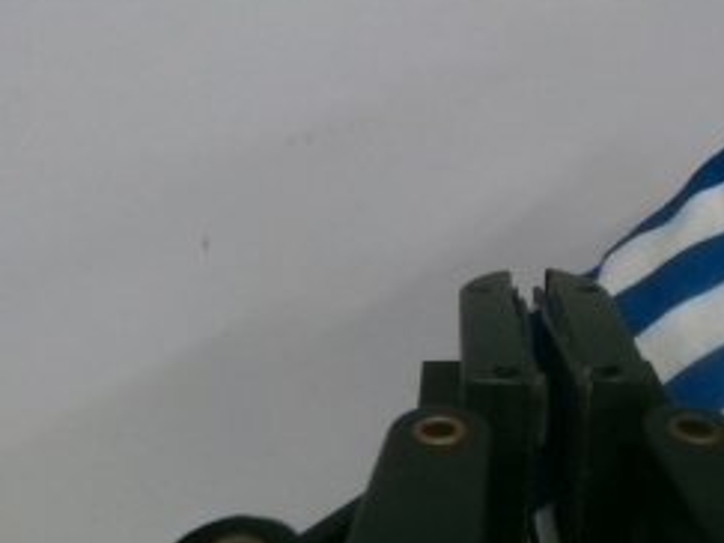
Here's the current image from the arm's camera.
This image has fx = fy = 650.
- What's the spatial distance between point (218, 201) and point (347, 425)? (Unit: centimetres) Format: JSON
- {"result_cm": 8.1}
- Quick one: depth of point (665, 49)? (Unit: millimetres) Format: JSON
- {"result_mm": 241}
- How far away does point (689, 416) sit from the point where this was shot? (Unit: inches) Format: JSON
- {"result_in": 2.8}
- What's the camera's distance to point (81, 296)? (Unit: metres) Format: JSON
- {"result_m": 0.188}
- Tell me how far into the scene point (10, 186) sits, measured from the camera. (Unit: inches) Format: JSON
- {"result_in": 8.2}
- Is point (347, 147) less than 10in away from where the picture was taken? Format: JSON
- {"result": true}
